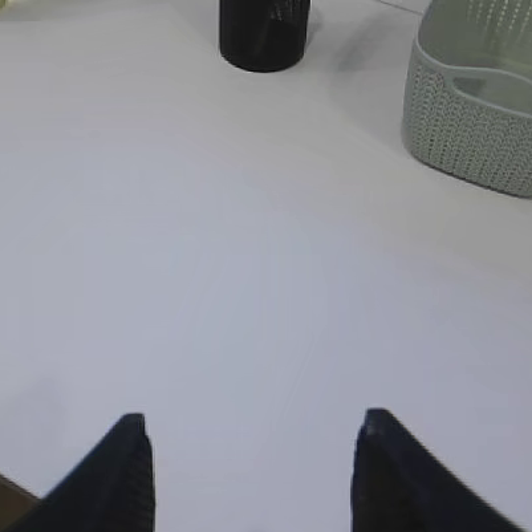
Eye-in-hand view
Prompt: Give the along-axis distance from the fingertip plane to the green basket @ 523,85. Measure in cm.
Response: About 33.3 cm along the axis.

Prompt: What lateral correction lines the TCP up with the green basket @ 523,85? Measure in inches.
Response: Something like 7.1 in to the right.

